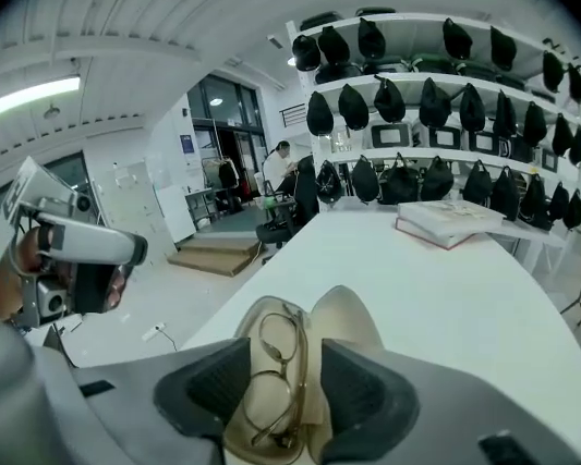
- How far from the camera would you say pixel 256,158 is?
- Roughly 5.16 meters from the viewpoint.
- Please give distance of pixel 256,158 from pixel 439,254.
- My estimate is 5.65 meters.
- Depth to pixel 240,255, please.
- The camera is 1.97 meters from pixel 240,255.
